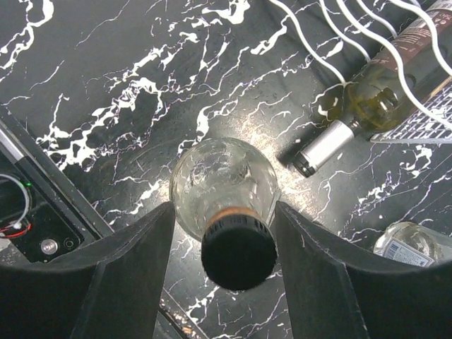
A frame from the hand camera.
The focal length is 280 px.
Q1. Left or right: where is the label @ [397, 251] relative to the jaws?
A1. Right

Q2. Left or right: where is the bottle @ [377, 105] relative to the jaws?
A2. Right

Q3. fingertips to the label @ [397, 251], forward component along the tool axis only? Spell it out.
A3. Six centimetres

